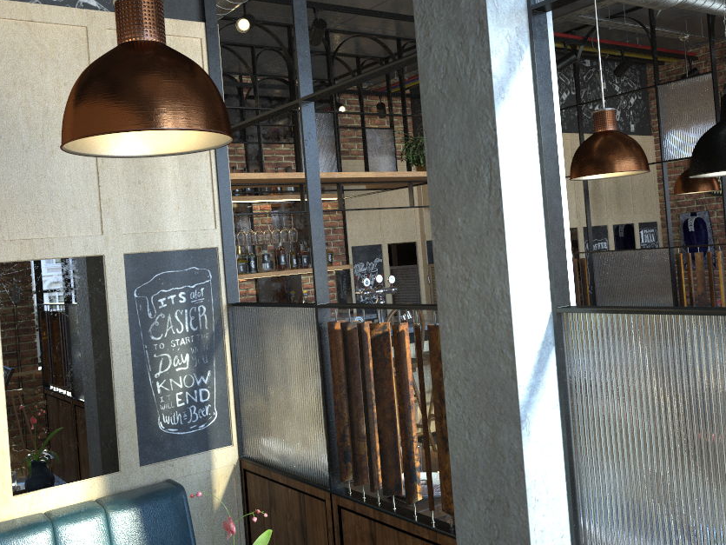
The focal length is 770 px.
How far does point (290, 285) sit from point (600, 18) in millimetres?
3526

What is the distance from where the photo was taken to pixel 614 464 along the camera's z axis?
5.37 feet

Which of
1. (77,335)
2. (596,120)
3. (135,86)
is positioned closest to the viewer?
(135,86)

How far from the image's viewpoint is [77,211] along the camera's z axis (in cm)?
262

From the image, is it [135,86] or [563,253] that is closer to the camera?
[135,86]

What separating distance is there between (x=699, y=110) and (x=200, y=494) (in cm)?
515

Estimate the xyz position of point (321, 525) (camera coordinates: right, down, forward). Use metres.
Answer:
(-0.14, 0.83, 2.55)

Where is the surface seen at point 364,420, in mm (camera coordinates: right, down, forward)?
(4, 452, 2367)

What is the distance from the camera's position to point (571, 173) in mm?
3748

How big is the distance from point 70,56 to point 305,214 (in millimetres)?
4818

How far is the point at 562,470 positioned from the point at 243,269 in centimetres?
534

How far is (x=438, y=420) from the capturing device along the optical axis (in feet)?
6.77

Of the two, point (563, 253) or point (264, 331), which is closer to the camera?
point (563, 253)

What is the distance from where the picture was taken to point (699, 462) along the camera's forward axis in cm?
149

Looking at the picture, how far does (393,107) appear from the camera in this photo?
8.14 meters

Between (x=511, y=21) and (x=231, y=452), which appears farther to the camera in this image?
(x=231, y=452)

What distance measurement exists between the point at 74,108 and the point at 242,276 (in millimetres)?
5324

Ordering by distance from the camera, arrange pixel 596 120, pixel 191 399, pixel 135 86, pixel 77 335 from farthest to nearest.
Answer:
pixel 596 120 → pixel 191 399 → pixel 77 335 → pixel 135 86

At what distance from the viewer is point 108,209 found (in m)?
2.68

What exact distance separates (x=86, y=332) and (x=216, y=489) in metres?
0.79

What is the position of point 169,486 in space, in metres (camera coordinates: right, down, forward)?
(-0.68, 0.75, 2.67)

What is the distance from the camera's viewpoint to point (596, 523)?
66.4 inches

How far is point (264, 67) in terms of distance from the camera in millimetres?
6843
